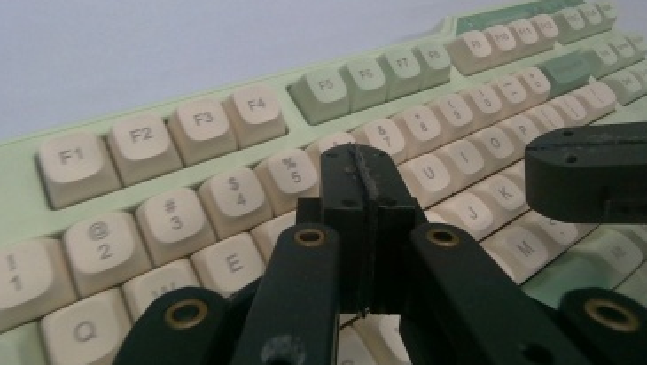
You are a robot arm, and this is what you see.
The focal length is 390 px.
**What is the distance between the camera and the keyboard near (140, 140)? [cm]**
11.1cm

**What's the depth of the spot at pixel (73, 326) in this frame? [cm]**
8.8cm

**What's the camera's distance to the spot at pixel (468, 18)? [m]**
0.205m

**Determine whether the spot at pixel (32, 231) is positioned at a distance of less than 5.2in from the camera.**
yep

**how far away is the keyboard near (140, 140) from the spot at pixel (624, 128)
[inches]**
5.3in

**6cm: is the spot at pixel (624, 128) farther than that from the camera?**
yep

